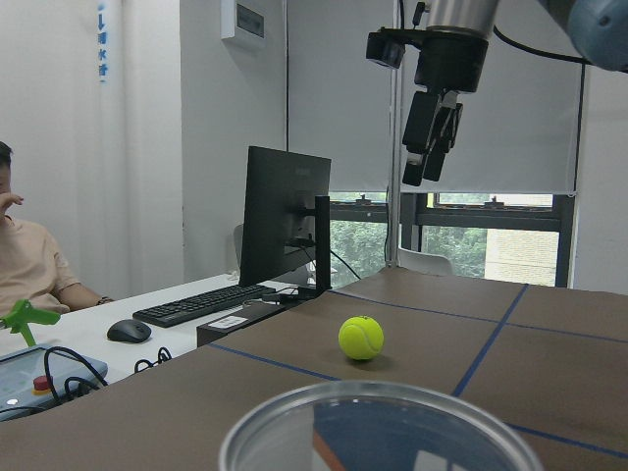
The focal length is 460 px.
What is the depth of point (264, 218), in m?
1.06
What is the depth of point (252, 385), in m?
0.61
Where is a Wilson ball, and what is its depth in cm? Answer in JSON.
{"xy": [360, 334], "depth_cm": 67.9}
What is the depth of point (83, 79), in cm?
246.2
